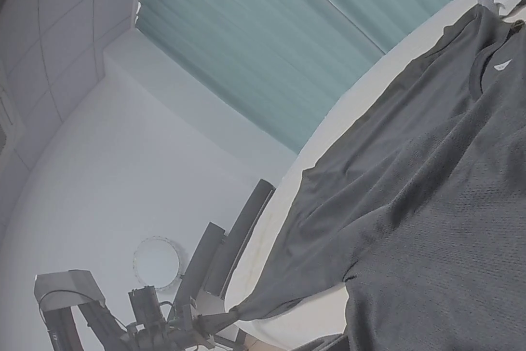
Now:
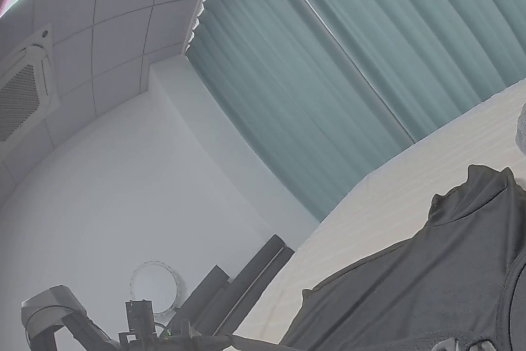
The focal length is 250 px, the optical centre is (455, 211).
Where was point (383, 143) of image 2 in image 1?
[354, 62]
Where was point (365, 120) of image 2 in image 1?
[332, 41]
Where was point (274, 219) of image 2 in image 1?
[258, 164]
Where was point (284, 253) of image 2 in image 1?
[274, 196]
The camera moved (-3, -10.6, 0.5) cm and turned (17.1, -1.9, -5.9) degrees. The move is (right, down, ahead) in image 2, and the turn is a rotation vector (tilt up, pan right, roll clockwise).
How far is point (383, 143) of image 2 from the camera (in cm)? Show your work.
Same point in image 1: (354, 62)
Lens distortion: too large to triangulate
Depth by eye ~ 181.7 cm
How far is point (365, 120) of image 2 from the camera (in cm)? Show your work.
Same point in image 1: (332, 41)
Lens distortion: too large to triangulate
Depth by eye ~ 172.6 cm
